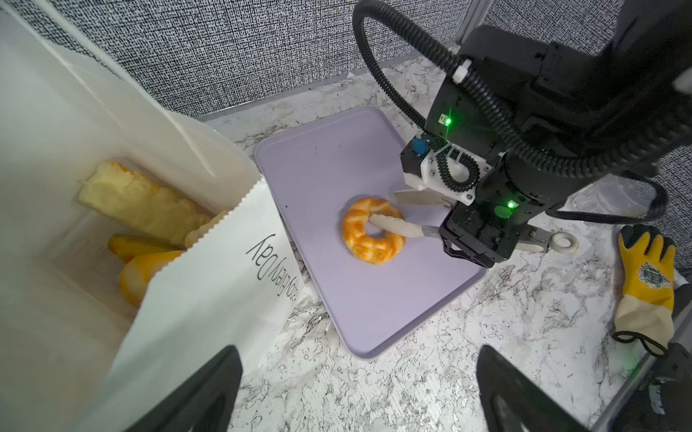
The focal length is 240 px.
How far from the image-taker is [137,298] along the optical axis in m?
0.22

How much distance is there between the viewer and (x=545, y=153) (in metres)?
0.15

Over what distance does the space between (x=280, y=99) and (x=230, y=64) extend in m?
0.10

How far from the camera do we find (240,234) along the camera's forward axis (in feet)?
0.38

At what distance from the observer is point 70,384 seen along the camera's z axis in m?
0.11

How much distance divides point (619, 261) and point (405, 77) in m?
0.55

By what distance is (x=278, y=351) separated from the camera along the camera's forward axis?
12.53 inches

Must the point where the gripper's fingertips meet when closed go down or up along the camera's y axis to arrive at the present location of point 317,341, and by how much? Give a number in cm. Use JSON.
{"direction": "down", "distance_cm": 10.3}

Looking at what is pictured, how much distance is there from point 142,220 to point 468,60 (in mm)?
307

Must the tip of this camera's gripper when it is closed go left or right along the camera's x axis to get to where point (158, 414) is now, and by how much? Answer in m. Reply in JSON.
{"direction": "left", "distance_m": 0.052}

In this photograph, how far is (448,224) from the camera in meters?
0.25

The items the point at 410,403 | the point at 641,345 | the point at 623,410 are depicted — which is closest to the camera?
the point at 410,403

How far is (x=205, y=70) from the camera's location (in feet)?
1.38

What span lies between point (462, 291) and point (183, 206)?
0.39m

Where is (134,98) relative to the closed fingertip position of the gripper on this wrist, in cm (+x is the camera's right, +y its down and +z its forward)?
(-11.7, -11.2, 3.3)

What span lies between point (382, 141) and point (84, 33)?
448 millimetres

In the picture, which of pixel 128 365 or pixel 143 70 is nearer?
pixel 128 365

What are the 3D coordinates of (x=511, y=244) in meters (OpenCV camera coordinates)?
(0.151, 0.021, 0.235)

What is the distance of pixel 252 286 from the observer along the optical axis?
15.8 cm

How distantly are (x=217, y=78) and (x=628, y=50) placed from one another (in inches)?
20.84

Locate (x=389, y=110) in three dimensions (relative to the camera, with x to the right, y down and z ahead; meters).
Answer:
(0.071, -0.223, 0.518)

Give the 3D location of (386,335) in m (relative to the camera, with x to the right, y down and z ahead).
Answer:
(0.043, 0.151, 0.342)

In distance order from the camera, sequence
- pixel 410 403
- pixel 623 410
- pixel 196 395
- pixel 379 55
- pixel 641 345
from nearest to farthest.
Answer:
pixel 196 395, pixel 410 403, pixel 623 410, pixel 641 345, pixel 379 55

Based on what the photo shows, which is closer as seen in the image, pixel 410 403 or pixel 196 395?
pixel 196 395

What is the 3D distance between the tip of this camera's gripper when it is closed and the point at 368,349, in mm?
265

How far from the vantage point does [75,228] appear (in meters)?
0.24

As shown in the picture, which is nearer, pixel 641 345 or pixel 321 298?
pixel 321 298
